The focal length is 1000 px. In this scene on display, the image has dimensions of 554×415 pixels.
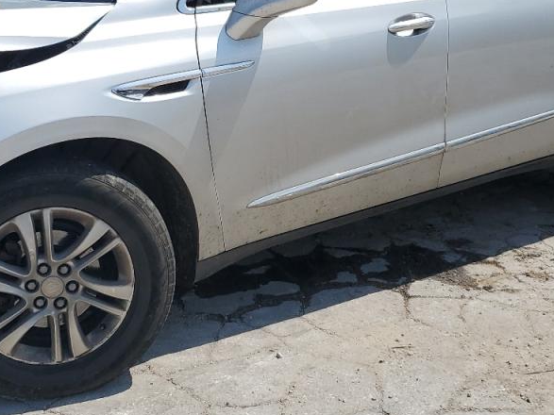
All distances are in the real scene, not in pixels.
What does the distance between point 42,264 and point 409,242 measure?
6.97ft

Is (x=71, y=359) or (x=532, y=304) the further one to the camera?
(x=532, y=304)

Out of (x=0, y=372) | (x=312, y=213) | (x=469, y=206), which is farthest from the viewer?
(x=469, y=206)

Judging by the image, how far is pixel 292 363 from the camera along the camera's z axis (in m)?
3.60

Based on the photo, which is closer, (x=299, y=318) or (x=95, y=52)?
(x=95, y=52)

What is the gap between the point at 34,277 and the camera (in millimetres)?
3133

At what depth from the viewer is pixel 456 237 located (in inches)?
191

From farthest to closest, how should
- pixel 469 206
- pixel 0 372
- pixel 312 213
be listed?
pixel 469 206, pixel 312 213, pixel 0 372

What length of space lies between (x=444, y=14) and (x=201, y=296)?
151 centimetres

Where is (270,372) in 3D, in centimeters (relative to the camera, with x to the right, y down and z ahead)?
(-2, 58, 354)

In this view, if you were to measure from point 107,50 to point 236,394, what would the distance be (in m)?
1.22

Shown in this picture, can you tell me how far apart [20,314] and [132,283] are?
374 millimetres

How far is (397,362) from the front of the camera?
3.61 m

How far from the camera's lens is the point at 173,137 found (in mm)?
3293

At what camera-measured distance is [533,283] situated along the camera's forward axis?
4.33 metres

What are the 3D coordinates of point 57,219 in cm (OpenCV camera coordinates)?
(-70, 4, 317)

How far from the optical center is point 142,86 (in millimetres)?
3212

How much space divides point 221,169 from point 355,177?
62 cm

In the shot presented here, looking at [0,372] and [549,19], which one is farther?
[549,19]

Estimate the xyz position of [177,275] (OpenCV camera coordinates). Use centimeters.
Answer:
(-36, 24, 358)

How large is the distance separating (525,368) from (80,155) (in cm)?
171

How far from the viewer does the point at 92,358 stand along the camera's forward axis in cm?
329

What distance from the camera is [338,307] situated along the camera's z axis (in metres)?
4.09
